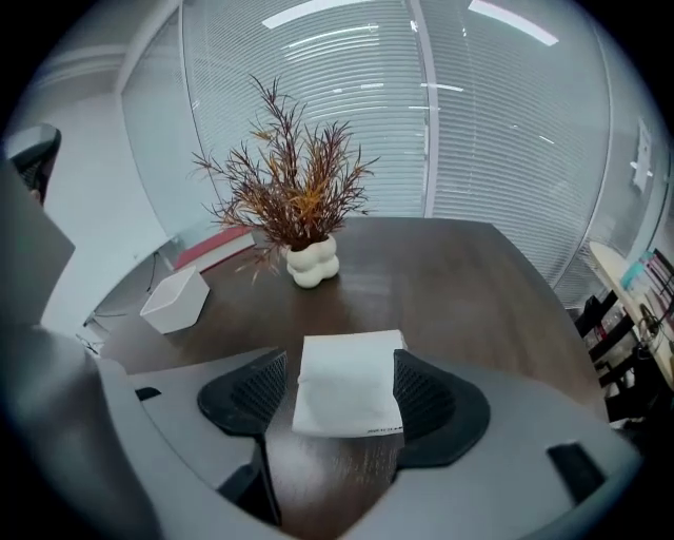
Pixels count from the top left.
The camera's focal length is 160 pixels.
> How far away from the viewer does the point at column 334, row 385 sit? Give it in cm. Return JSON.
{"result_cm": 15.2}
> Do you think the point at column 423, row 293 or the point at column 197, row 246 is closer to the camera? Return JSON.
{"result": "point at column 423, row 293"}
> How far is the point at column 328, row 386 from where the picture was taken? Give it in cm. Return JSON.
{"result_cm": 15.2}
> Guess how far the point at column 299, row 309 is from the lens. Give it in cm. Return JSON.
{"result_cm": 25.0}
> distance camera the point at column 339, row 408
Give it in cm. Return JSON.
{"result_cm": 13.2}
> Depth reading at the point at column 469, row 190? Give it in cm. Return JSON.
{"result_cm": 49.1}
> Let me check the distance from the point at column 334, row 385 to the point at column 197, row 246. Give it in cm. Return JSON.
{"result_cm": 63.0}
